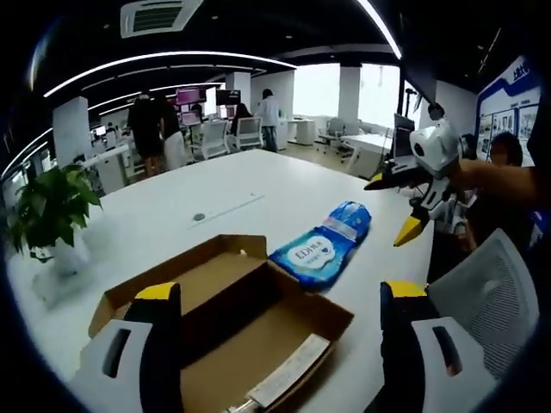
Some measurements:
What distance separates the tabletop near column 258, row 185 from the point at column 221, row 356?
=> Somewhere around 61.3cm.
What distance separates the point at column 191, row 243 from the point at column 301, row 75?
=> Somewhere around 622.7cm.
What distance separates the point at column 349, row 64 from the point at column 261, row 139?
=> Somewhere around 362.6cm.
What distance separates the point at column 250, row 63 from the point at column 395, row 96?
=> Somewhere around 470.0cm.
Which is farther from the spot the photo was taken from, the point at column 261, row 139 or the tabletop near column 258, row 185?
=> The point at column 261, row 139 is the farther one.
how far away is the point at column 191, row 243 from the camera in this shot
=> Roughly 41.3cm from the viewpoint.
